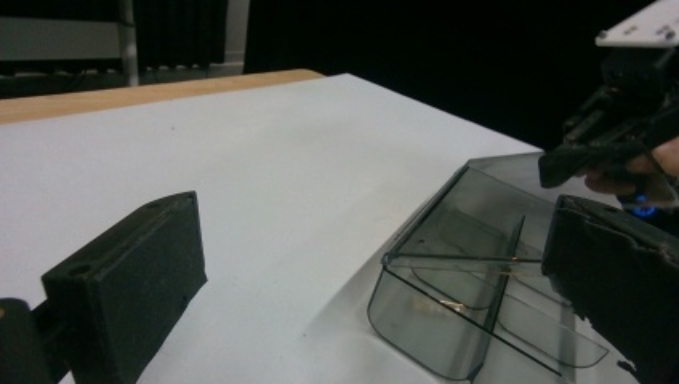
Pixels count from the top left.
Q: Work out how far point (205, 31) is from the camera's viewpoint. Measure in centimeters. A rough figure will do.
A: 220 cm
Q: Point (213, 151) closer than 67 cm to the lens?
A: yes
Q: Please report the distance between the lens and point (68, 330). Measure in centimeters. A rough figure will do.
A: 6 cm
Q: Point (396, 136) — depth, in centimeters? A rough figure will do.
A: 46 cm
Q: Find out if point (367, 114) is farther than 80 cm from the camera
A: no
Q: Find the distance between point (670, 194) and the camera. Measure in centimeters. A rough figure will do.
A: 32 cm
